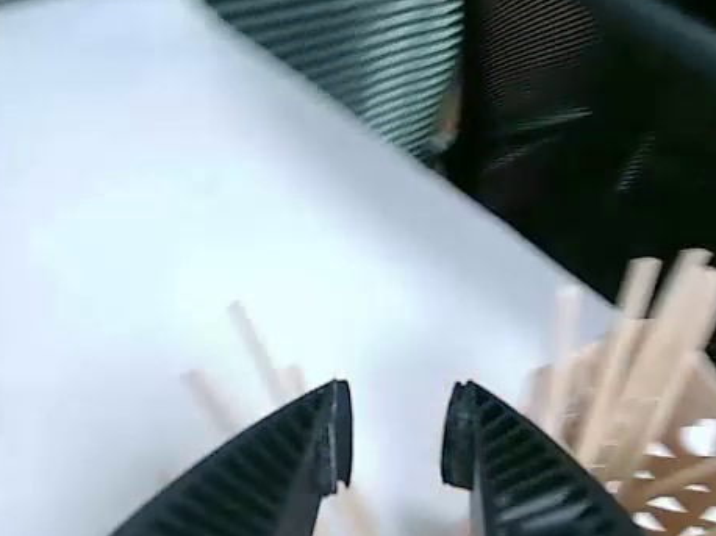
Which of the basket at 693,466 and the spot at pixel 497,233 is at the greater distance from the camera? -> spot at pixel 497,233
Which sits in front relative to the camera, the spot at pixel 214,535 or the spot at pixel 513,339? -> spot at pixel 214,535
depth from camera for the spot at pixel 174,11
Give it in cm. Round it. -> 66
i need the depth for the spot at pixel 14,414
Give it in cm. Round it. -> 34
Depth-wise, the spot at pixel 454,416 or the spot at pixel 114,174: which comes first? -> spot at pixel 454,416
